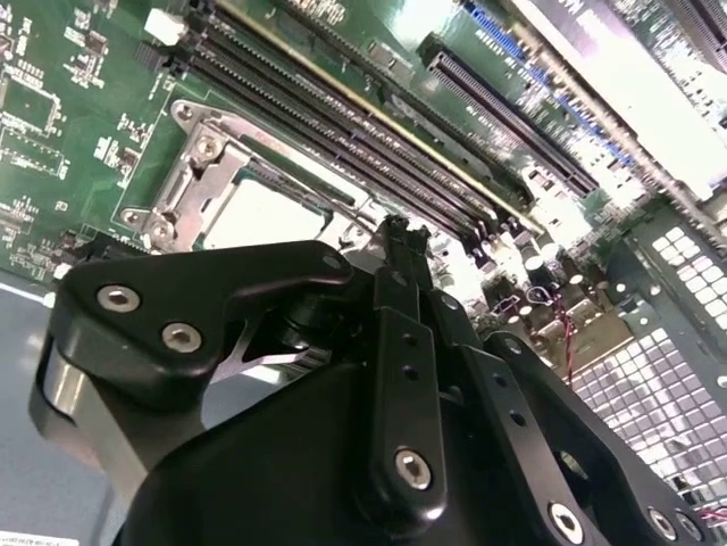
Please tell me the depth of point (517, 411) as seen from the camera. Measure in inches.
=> Approximately 3.4 in
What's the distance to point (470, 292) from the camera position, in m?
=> Approximately 0.233 m
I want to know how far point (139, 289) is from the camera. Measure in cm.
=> Approximately 7.7 cm
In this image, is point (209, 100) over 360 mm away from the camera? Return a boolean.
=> False
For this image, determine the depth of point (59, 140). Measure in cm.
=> Approximately 16.5 cm
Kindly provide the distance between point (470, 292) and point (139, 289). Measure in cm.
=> Approximately 18.3 cm
